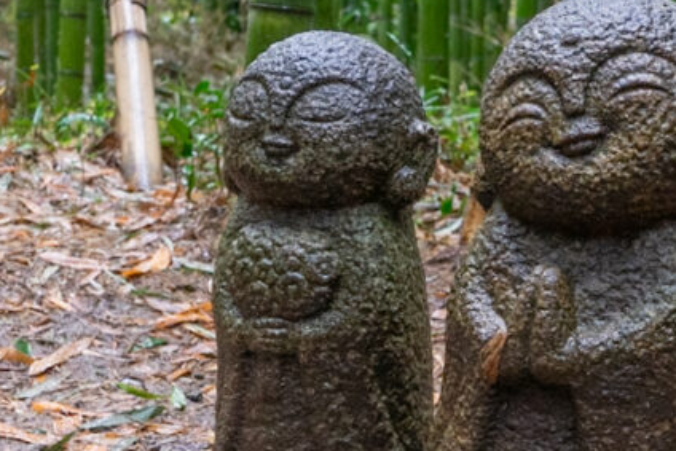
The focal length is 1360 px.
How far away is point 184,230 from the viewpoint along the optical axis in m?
3.94

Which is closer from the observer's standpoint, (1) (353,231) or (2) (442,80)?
(1) (353,231)

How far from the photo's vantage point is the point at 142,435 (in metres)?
2.87

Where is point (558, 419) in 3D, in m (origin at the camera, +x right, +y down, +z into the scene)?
(0.32, 0.28, 1.94)

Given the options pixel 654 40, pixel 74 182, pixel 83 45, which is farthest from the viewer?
pixel 83 45

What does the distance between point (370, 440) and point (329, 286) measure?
277 mm

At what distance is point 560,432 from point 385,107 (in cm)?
61

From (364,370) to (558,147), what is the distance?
23.2 inches

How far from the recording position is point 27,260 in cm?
371

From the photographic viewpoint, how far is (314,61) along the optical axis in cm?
224

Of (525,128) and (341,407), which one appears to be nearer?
(525,128)

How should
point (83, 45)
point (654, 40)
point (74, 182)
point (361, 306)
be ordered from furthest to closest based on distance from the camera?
point (83, 45) > point (74, 182) > point (361, 306) > point (654, 40)

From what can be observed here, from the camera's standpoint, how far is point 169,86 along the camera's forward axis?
540cm

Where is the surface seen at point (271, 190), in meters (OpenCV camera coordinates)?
(-0.11, -0.06, 2.27)

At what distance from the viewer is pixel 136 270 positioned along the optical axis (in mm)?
3691

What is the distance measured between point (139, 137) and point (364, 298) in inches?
87.4

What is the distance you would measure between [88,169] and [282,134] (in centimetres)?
235

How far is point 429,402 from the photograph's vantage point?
2373 mm

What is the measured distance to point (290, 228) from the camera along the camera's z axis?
2274 mm

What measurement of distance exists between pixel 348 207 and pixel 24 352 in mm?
1246

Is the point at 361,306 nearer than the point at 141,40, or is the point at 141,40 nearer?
the point at 361,306

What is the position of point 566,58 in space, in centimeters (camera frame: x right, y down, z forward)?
(32, -23, 188)

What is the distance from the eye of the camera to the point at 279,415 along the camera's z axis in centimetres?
230
